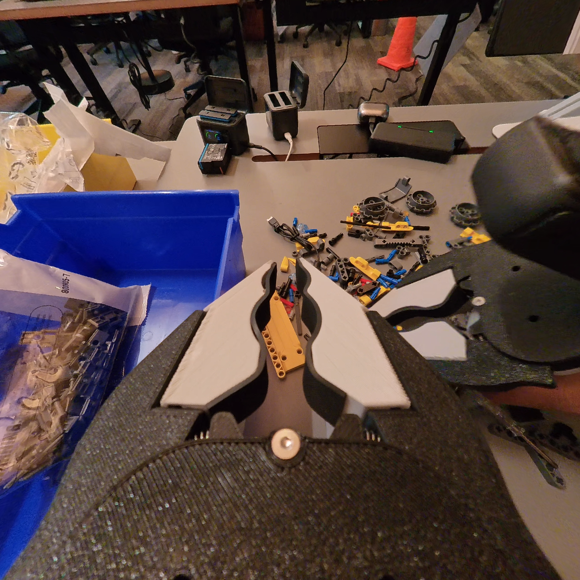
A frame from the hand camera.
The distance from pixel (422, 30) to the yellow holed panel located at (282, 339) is 432 cm.
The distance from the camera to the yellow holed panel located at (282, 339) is 24 cm.
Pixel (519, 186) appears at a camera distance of 7 cm.
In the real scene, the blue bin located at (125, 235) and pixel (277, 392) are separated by 22 cm, point to point.
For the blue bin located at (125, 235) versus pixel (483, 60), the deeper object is pixel (483, 60).
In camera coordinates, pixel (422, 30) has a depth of 284 cm.
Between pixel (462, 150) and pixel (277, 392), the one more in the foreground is pixel (277, 392).
